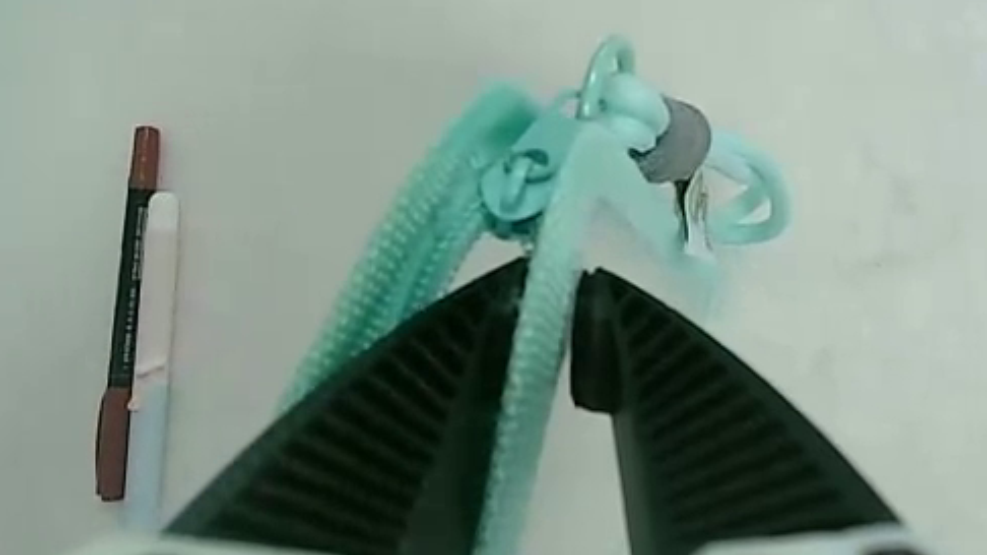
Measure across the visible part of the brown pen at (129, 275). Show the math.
Real span ≈ 12.7 cm
Opposite edges: (106, 499), (146, 127)
Span in pixels = sqrt((146 - 106)^2 + (499 - 127)^2) = 374 px
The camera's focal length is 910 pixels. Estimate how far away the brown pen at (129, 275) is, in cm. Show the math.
Depth = focal length * real span / span in pixels = 910 * 12.7 / 374 = 30.9 cm
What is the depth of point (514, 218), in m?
0.141
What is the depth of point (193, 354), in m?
0.315
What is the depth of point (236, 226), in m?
0.315
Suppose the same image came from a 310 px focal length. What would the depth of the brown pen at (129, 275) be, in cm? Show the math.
Depth = focal length * real span / span in pixels = 310 * 12.7 / 374 = 10.5 cm
